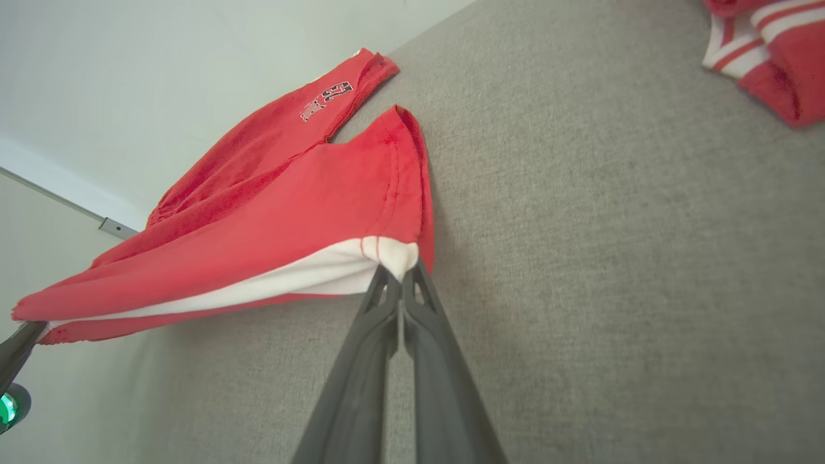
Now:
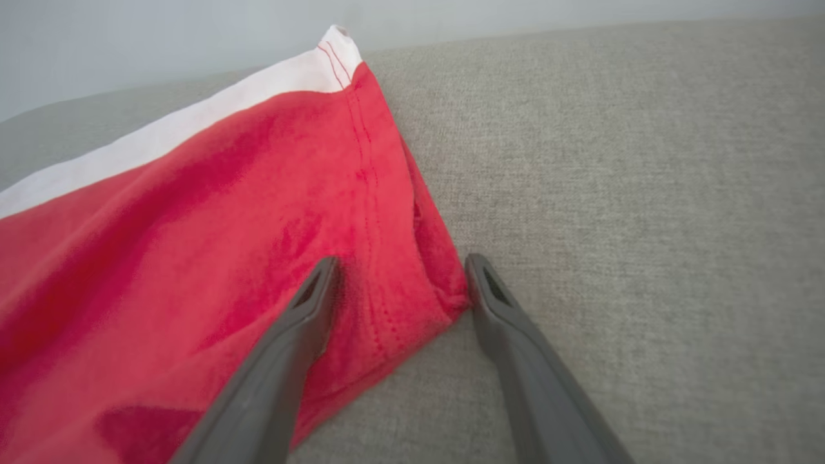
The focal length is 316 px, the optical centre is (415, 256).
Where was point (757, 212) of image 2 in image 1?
[474, 49]
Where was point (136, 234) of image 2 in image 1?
[271, 150]
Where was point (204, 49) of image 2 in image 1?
hidden
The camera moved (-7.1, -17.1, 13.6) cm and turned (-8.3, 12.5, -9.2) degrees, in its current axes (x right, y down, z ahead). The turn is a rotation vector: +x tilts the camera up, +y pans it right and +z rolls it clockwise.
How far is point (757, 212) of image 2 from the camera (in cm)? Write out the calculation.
Same point in image 1: (474, 49)
Lens distortion: too large to triangulate
Estimated depth ≈ 8.2 cm
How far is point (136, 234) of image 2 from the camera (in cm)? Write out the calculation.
Same point in image 1: (271, 150)
Lens distortion: too large to triangulate
Estimated depth ≈ 13.2 cm
